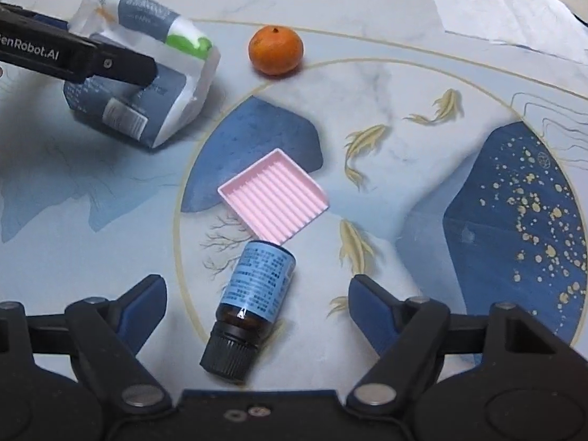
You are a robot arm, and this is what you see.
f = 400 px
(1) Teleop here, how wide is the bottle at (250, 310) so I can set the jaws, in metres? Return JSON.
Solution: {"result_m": 0.025}
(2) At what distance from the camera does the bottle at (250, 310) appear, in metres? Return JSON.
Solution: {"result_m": 0.157}
